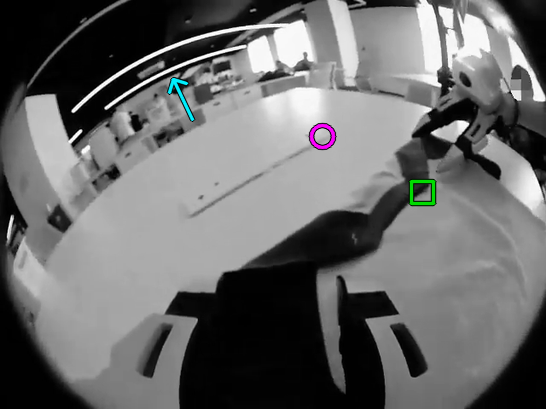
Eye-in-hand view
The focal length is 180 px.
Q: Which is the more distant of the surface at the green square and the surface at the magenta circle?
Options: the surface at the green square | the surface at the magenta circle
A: the surface at the magenta circle
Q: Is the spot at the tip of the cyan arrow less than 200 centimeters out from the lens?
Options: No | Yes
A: No
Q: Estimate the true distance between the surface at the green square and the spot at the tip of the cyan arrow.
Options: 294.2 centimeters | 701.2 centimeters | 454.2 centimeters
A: 701.2 centimeters
